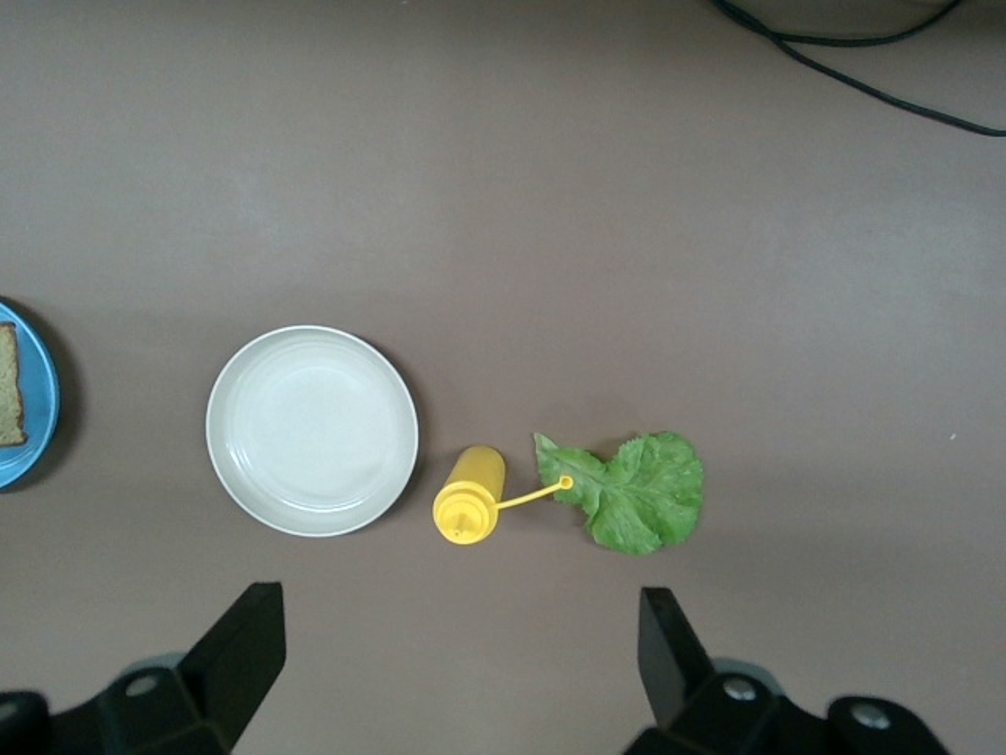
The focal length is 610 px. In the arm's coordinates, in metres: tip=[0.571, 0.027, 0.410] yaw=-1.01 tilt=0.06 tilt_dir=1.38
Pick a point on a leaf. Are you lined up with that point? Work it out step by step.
Leaf: pixel (640, 499)
Going straight down, the gripper lands at: (510, 409)
Error right in the image ≈ 0.120 m
Error up in the image ≈ -0.084 m
Image right, in the arm's axes = (cos(yaw), sin(yaw)) = (cos(-1.01), sin(-1.01)) = (0.532, -0.847)
Image up, in the arm's axes = (-sin(yaw), cos(yaw)) = (0.847, 0.532)
Move = error right × image right + error up × image up = 0.120 × (0.532, -0.847) + (-0.084) × (0.847, 0.532) = (-0.007, -0.146) m
New position = tip + move = (0.571, 0.027) + (-0.007, -0.146) = (0.564, -0.119) m
Distance to move = √((-0.007)² + (-0.146)²) = 0.146 m
Lined up (within 0.02 m)? 0.146 ≥ 0.02, so no
